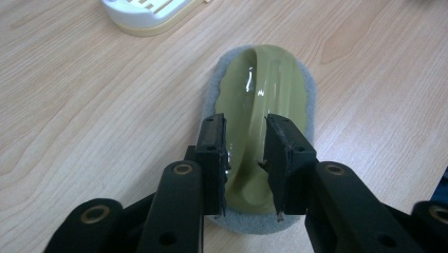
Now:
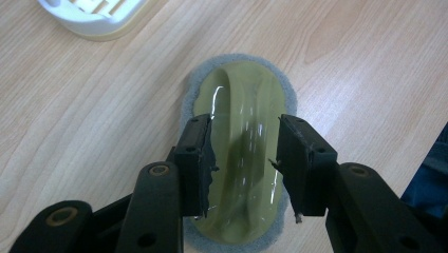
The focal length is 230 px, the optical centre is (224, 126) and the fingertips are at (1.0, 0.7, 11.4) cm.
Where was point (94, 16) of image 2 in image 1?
[142, 9]
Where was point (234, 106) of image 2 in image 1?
[259, 82]
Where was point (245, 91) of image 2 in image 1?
[270, 65]
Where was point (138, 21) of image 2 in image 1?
[176, 23]
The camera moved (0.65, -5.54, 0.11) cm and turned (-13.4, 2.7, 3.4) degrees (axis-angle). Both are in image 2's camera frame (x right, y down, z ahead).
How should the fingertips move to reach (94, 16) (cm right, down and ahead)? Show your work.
In image 1: (142, 9)
Lens distortion: small
With the camera's turn undone = (142, 9) rotated by (13.4, -2.7, -3.4) degrees = (104, -66)
Parallax in y = -66 - 16 = -82 px
Pixels from centre = -66 - 126 = -192 px
Depth = (focal length * move down - pixels from centre * move ahead) / parallax = (230 * (-5.54) - (-192) * 0.11) / (-82) = (-1274.2 - (-21.12)) / (-82) = -1253.08 / (-82) = 15.3 cm
Right of the camera ~ -8.8 cm
Down from the camera ~ -7.4 cm
Offset = (right, down, depth) - fingertips = (-8.8, -7.4, 15.3) - (1.0, 0.7, 11.4) = (-9.8, -8.1, 3.9) cm
If I closed now, would that point be between the fingertips? no
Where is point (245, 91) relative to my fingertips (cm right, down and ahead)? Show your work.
In image 1: (270, 65)
Lens distortion: small
With the camera's turn undone = (270, 65) rotated by (13.4, -2.7, -3.4) degrees = (257, 1)
Parallax in y = 1 - 91 = -90 px
Pixels from centre = 1 - 126 = -125 px
Depth = (focal length * move down - pixels from centre * move ahead) / parallax = (230 * (-5.54) - (-125) * 0.11) / (-90) = (-1274.2 - (-13.75)) / (-90) = -1260.45 / (-90) = 14.0 cm
Right of the camera = (x - centre x) * depth / focal length = (245 - 224) * 14.0 / 230 = 1.3 cm
Down from the camera = (y - centre y) * depth / focal length = (91 - 126) * 14.0 / 230 = -2.1 cm
Offset = (right, down, depth) - fingertips = (1.3, -2.1, 14.0) - (1.0, 0.7, 11.4) = (0.3, -2.8, 2.6) cm
If I closed now, would that point be between the fingertips? no
